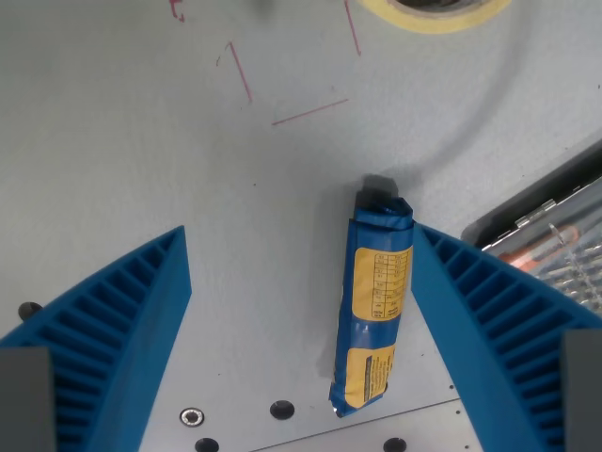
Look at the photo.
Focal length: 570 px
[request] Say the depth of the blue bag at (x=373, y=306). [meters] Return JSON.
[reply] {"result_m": 0.346}
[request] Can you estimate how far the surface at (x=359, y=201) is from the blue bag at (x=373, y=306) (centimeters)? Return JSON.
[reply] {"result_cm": 6.5}
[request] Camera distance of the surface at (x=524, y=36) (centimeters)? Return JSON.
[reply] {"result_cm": 30.9}
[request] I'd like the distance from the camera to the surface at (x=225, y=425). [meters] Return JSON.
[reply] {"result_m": 0.422}
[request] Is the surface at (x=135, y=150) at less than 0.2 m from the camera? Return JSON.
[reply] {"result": false}
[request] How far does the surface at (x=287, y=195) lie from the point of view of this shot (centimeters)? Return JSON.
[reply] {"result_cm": 34.5}
